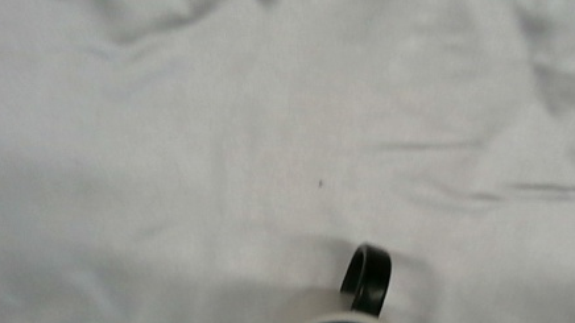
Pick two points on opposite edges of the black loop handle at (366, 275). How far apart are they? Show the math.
Physical size: about 3.6 cm
Edges: (357, 310), (375, 246)
Apparent size = sqrt((375 - 357)^2 + (310 - 246)^2) = 66 px
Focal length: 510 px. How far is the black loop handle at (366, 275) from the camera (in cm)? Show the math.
Depth = focal length * physical size / apparent size = 510 * 3.6 / 66 = 27.8 cm
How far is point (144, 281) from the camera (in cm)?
32.6
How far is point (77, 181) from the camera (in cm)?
32.0
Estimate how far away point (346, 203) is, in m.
0.340
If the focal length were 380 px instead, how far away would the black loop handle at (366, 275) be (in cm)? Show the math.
Depth = focal length * physical size / apparent size = 380 * 3.6 / 66 = 20.7 cm
